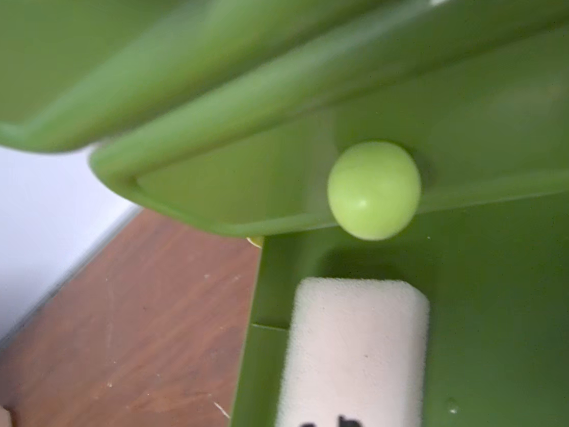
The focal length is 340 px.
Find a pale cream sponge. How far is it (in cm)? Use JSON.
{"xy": [358, 336], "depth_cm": 18.0}
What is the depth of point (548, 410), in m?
0.152
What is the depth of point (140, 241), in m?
0.415
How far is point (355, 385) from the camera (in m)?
0.172
